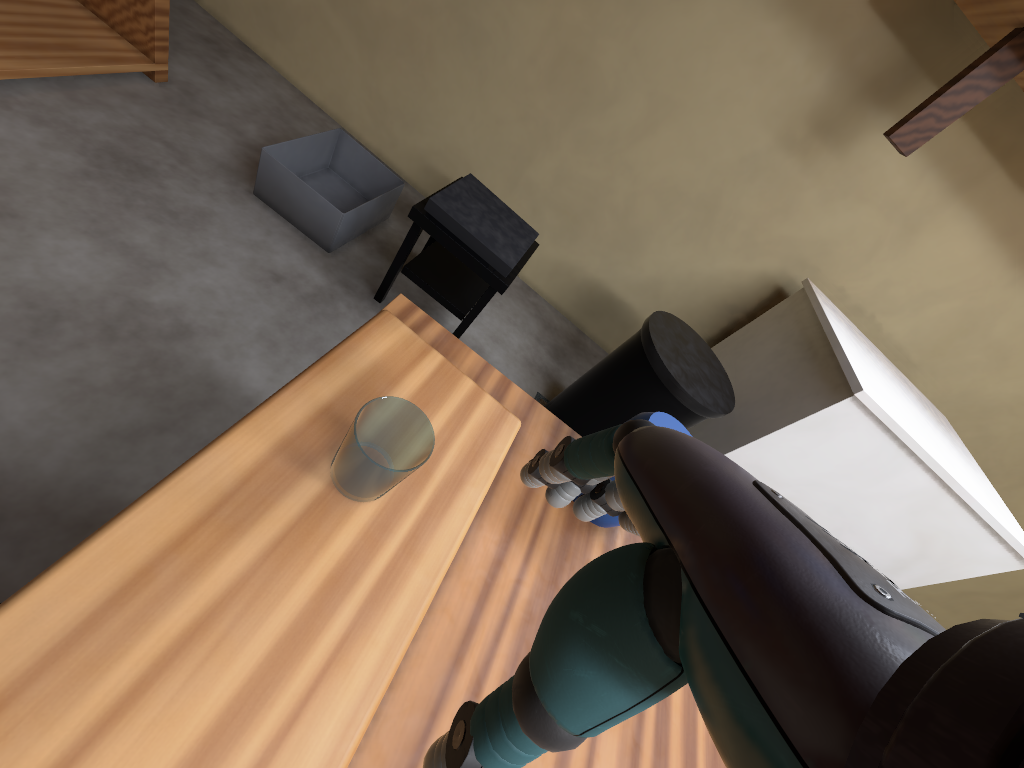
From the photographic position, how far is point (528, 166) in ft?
7.233

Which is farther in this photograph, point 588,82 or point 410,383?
point 588,82

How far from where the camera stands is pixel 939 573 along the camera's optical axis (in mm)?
1711

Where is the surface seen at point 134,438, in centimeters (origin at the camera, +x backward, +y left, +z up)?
(-110.2, 98.7, -14.3)

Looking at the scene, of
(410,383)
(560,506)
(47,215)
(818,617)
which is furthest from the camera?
(47,215)

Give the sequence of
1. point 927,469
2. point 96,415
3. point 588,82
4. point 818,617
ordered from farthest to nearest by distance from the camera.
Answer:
point 588,82
point 927,469
point 96,415
point 818,617

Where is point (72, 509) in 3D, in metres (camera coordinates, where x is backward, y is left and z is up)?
(-0.968, 1.010, -0.288)

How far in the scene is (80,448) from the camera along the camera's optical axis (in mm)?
1031

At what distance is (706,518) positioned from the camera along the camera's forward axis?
0.289 feet

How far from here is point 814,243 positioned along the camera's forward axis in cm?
201.4

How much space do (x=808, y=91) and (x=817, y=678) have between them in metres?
2.352

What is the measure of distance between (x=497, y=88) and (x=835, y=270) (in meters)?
1.866

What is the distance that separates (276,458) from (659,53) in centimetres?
217.6

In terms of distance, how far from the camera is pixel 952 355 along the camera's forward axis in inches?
83.50

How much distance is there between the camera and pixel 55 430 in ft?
3.354

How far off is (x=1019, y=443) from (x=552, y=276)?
2696mm

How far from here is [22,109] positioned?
1.393m

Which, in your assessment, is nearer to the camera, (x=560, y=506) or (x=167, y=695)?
(x=560, y=506)

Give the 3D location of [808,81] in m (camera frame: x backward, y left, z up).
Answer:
(-1.685, -1.186, 1.210)

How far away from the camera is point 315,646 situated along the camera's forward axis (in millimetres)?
345

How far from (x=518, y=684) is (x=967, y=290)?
2.827 metres

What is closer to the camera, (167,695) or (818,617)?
(818,617)

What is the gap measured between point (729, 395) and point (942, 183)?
1276 millimetres
